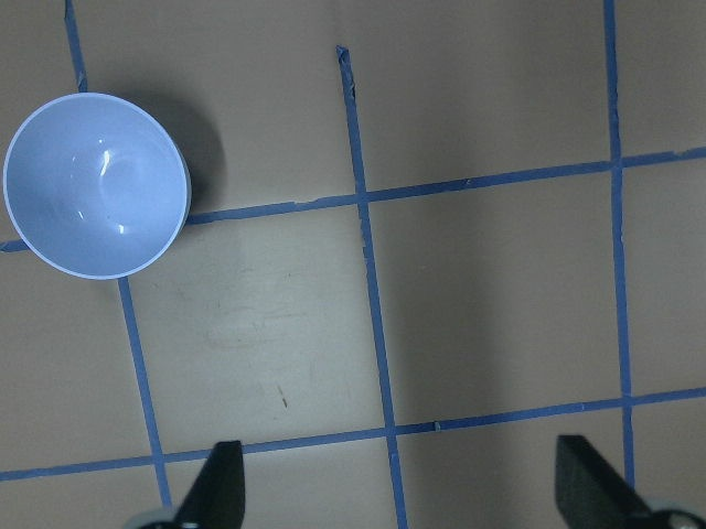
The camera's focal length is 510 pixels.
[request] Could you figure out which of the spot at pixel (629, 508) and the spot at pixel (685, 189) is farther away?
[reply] spot at pixel (685, 189)
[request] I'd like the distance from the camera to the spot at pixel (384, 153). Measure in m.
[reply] 0.479
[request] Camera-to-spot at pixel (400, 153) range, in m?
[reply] 0.479
